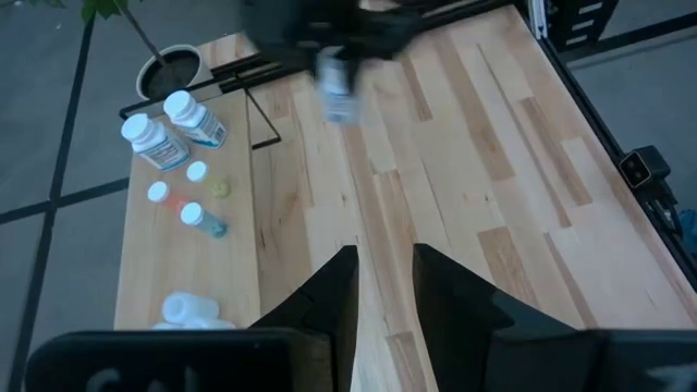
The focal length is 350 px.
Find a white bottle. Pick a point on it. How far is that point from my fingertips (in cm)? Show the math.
Where the fingertips would meet: pixel (384, 261), depth ≈ 11.0 cm
White bottle: pixel (158, 146), depth ≈ 48.2 cm
Ahead = object depth − fingertip depth = 48.2 − 11.0 = 37.2 cm
Right of the fingertips ≈ -27.6 cm
Down from the fingertips ≈ -9.3 cm
Total distance = √(ahead² + right² + down²) = √(37.2² + (-27.6)² + (-9.3)²) = 47.2 cm
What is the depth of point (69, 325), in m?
1.507
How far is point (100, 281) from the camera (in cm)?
156.7
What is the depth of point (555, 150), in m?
0.567
